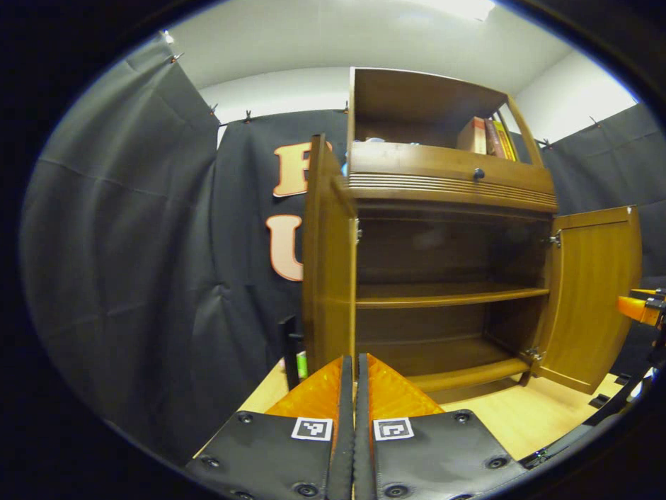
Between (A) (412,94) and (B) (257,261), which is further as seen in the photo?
(B) (257,261)

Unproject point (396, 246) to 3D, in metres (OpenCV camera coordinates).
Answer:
(0.249, -0.015, 0.859)

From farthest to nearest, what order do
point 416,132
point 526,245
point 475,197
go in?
point 416,132 > point 526,245 > point 475,197

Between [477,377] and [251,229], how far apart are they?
1.133 metres

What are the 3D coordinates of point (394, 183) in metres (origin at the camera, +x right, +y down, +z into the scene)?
(0.126, -0.159, 0.440)

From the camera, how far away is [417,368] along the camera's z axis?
23.29 inches

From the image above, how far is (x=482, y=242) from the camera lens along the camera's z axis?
795mm

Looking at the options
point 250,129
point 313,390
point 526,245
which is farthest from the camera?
point 250,129

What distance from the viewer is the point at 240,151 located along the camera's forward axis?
1.060 metres

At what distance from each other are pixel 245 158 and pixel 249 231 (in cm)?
46.4

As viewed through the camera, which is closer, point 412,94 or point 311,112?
point 412,94

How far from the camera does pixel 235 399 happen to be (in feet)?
2.704

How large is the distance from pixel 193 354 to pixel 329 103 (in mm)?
1677

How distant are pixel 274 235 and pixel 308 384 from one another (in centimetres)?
97.8

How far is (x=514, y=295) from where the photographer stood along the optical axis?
0.414m

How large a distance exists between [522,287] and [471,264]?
0.307 metres

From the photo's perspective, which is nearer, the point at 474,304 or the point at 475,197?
the point at 475,197

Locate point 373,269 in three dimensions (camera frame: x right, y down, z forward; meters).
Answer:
(0.157, 0.086, 0.869)

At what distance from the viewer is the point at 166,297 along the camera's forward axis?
0.668 meters

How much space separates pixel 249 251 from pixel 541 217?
3.836 feet

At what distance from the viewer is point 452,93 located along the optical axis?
60.0 cm

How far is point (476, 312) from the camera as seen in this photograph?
794mm

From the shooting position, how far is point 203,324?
2.634 feet
